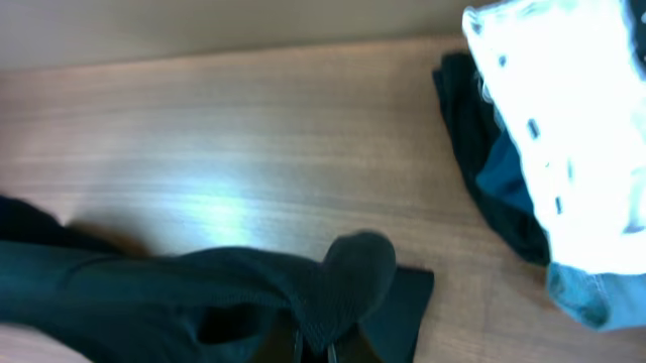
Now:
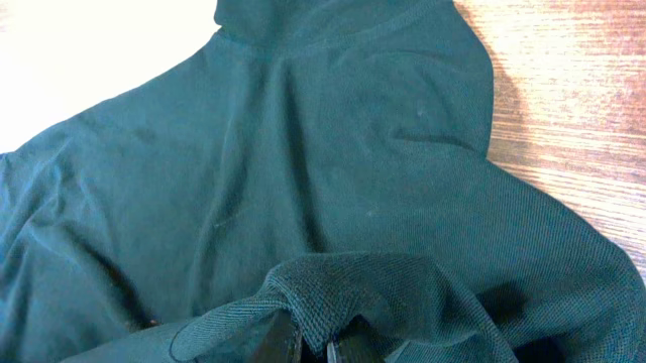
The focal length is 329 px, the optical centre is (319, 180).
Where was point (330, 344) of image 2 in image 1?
on the gripper
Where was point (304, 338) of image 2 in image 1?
on the gripper
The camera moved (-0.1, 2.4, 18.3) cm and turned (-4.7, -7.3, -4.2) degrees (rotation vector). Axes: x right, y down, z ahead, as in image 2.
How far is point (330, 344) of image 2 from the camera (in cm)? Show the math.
In image 1: it moves with the camera, so can't triangulate
Depth by eye ≈ 6.2 cm
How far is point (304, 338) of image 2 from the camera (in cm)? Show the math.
In image 1: it moves with the camera, so can't triangulate
Depth by eye ≈ 6.7 cm
